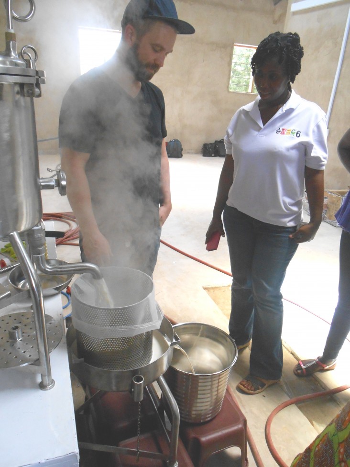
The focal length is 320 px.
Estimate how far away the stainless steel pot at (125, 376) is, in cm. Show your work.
Edges: (69, 360), (173, 351)
Actual size ≈ 25.2 cm
Size in pixels = √((173 - 69)² + (360 - 351)²) = 104 px
Depth = focal length × actual size / size in pixels = 320 × 25.2 / 104 = 77.5 cm
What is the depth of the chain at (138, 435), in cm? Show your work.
Edges: (139, 401), (137, 461)
Actual size ≈ 18.1 cm
Size in pixels = √((139 - 137)² + (461 - 401)²) = 60 px
Depth = focal length × actual size / size in pixels = 320 × 18.1 / 60 = 96.5 cm
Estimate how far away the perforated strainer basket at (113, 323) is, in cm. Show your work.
Edges: (115, 266), (115, 370)
Actual size ≈ 24.8 cm
Size in pixels = 370 - 266 = 104 px
Depth = focal length × actual size / size in pixels = 320 × 24.8 / 104 = 76.3 cm
